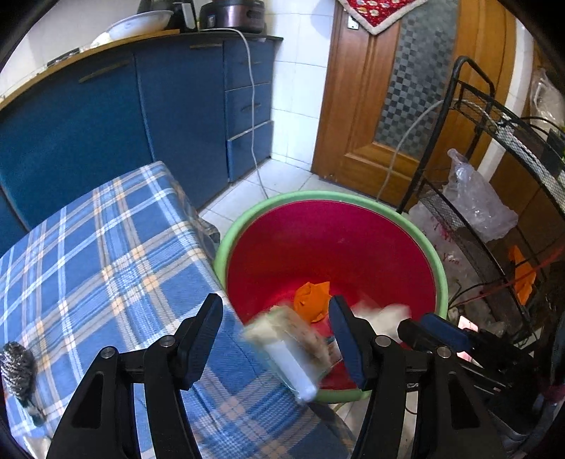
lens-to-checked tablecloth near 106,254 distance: 0.17m
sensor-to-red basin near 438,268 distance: 0.19m
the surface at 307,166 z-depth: 1.27m
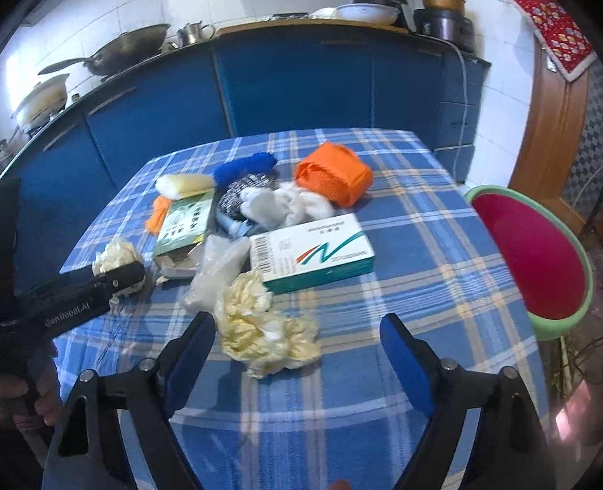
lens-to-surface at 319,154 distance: 0.22m
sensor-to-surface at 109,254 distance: 0.16m
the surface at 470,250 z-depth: 0.18m
